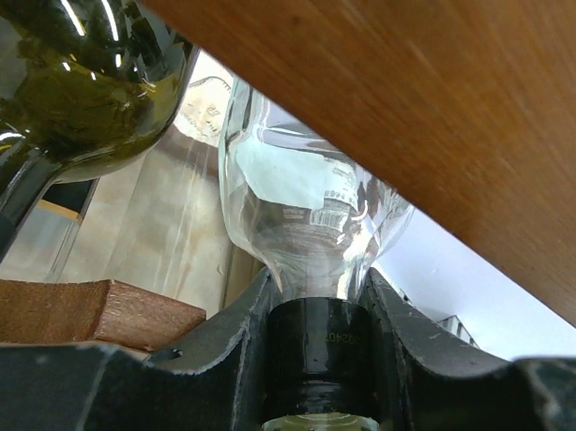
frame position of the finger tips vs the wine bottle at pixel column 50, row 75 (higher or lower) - lower
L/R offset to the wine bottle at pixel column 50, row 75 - left 6 centimeters
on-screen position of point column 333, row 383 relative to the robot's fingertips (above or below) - below
